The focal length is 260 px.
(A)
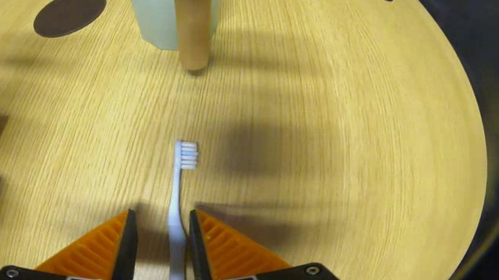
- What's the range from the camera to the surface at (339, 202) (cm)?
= 19.1
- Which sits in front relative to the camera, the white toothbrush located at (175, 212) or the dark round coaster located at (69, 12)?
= white toothbrush
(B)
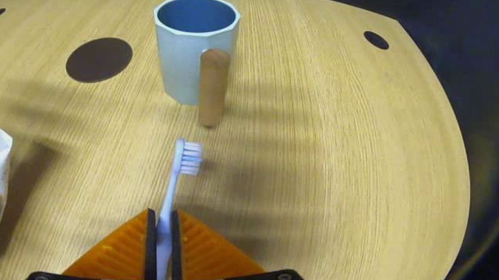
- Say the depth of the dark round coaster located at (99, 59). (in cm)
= 26.4
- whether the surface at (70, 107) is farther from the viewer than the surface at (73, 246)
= Yes
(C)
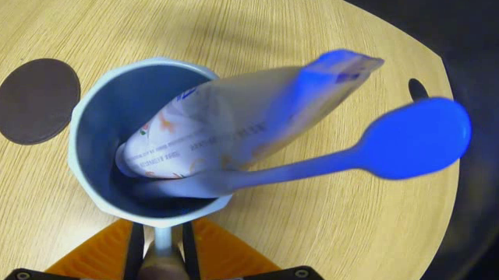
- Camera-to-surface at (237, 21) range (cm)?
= 24.2
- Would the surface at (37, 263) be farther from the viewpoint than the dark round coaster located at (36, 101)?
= No
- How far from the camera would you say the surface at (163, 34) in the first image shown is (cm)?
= 18.9
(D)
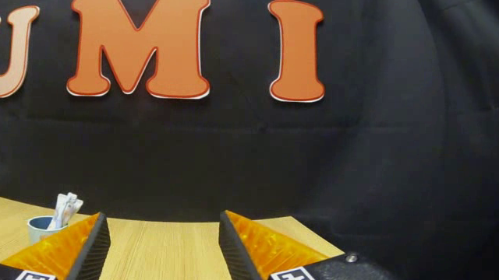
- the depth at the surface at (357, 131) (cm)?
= 73.6
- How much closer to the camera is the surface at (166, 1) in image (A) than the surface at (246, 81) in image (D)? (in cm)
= 45.7
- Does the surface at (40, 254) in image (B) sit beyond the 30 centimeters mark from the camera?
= No
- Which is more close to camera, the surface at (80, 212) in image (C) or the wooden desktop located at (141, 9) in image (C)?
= surface at (80, 212) in image (C)
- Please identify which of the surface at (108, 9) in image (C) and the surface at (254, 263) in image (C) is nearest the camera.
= surface at (254, 263) in image (C)
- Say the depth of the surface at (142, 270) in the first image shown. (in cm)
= 14.4
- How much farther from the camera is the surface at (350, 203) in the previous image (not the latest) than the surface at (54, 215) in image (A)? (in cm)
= 9.3
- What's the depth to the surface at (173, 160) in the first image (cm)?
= 17.5
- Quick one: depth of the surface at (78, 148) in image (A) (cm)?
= 16.1
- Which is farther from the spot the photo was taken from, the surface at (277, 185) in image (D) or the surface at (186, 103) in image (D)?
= surface at (277, 185) in image (D)
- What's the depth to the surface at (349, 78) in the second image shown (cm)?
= 32.5
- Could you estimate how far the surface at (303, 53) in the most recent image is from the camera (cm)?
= 63.7
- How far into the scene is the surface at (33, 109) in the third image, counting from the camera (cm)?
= 15.2
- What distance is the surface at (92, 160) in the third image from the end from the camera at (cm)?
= 19.8
